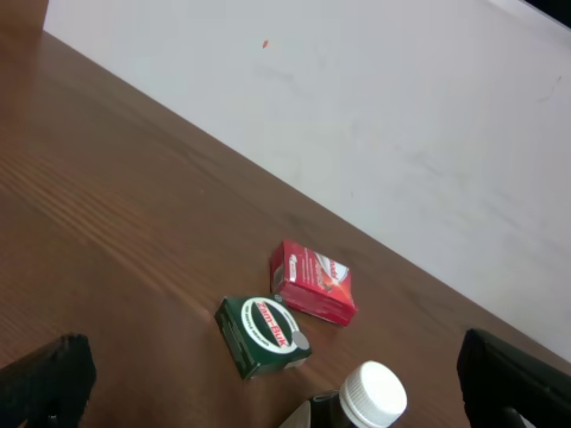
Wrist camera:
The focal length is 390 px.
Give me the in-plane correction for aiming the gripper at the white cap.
0.053 meters to the right and 0.094 meters down
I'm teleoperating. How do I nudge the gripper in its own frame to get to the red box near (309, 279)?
0.041 meters to the right, 0.154 meters down and 0.244 meters forward
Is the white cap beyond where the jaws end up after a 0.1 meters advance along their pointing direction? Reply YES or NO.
NO
